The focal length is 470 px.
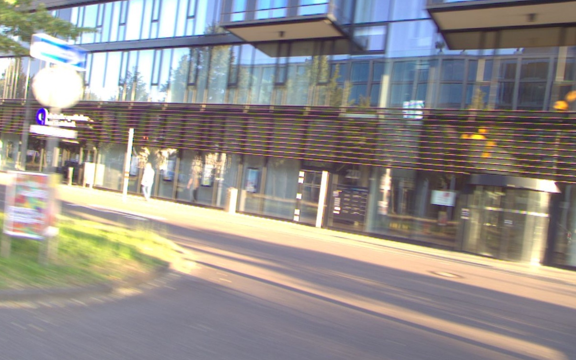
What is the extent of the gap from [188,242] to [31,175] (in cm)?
2512

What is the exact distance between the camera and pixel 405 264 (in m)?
12.7

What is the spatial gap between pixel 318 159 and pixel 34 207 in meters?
15.3

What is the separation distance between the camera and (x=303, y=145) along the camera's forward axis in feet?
67.5

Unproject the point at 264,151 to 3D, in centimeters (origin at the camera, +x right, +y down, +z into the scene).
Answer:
(-111, -126, 2149)

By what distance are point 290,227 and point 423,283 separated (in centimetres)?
959

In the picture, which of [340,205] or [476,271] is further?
[340,205]

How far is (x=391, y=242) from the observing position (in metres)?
18.4

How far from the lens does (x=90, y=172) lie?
2697 cm

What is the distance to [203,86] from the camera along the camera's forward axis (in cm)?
2432

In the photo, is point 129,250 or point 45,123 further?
point 45,123

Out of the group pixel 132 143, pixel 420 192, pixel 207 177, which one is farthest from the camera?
pixel 132 143

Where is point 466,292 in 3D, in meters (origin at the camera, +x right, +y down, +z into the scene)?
(3.59, 2.18, 9.80)

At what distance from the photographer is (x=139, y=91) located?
26.4 m

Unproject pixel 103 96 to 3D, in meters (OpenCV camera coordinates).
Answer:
(-10.97, -4.75, 27.43)

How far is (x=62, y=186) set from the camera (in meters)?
26.3

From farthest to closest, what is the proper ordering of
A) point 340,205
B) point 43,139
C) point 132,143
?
1. point 43,139
2. point 132,143
3. point 340,205

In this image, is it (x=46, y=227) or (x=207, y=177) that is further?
(x=207, y=177)

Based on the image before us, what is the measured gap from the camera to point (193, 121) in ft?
79.8

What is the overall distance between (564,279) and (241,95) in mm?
15241

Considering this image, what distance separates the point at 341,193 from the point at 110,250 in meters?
13.5

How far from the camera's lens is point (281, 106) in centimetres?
2187

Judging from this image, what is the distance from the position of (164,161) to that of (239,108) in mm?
5505
